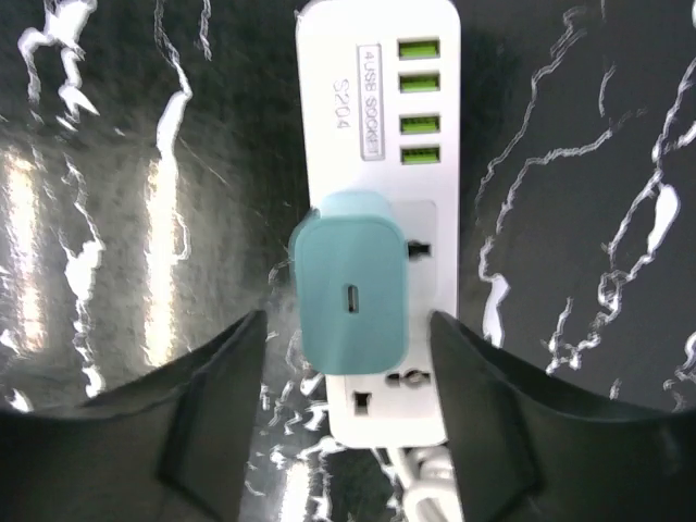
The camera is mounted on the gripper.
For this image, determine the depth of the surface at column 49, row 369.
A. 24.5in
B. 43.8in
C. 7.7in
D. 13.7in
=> C
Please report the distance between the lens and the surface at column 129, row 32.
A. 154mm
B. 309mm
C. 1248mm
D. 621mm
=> A
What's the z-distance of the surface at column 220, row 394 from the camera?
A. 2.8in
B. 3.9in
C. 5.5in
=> B
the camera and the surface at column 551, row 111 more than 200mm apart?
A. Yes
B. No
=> B
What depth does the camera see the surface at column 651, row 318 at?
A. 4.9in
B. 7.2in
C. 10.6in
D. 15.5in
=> B
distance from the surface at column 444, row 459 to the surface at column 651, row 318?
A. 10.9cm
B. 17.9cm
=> A
